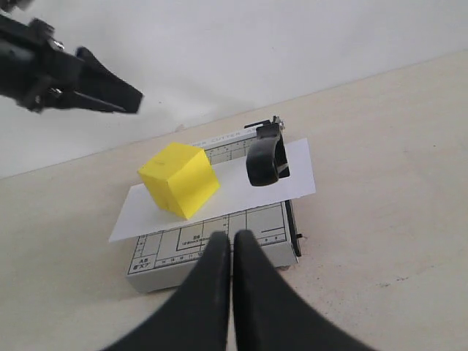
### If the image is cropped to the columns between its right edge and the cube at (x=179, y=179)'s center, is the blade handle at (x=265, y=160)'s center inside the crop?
yes

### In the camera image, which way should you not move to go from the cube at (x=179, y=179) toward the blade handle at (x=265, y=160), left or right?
left

